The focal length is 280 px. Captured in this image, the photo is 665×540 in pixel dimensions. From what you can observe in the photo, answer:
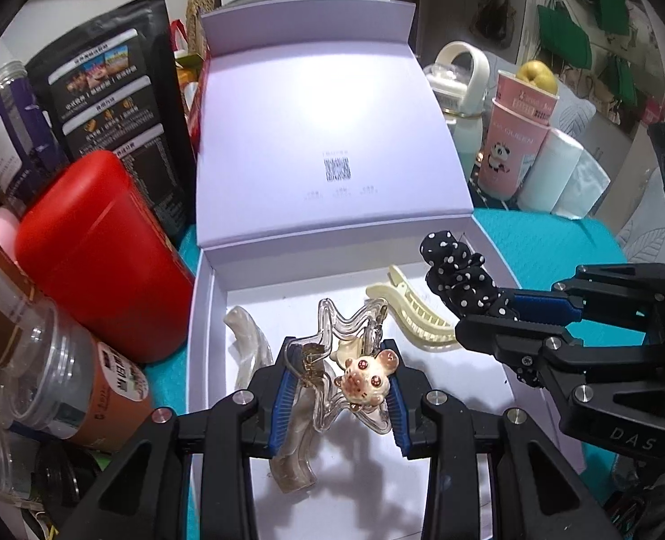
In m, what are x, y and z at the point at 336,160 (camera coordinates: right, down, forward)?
(0.003, -0.085, 0.201)

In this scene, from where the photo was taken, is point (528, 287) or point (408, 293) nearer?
point (408, 293)

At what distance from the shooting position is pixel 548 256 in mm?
250

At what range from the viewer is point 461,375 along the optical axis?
0.181m

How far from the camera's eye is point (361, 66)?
21.8cm

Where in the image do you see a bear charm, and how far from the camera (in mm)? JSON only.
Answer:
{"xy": [363, 377], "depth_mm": 86}

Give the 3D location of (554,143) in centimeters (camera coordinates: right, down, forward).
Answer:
(27.8, -16.2, 23.4)

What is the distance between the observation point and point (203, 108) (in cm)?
19.9

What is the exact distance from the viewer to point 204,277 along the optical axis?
18.2 cm

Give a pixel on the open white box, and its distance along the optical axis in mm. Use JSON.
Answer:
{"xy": [204, 312], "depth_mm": 173}

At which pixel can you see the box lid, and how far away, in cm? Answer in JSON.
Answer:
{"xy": [329, 119], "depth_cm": 20.6}

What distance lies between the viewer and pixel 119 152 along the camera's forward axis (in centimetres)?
16.5

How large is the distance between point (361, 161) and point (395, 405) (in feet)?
0.583

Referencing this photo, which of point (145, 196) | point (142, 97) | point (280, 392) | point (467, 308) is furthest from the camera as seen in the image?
point (145, 196)

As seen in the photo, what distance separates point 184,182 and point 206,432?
245mm

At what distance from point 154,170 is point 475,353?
0.314m

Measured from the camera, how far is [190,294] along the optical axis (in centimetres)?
19.8

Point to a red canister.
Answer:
(96, 249)

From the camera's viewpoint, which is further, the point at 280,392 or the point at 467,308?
the point at 467,308

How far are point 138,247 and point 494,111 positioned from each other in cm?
39.0

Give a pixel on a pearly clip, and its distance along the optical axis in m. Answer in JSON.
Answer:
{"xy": [253, 343], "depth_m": 0.164}

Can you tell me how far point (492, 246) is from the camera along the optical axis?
0.189 metres

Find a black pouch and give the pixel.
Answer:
(114,97)
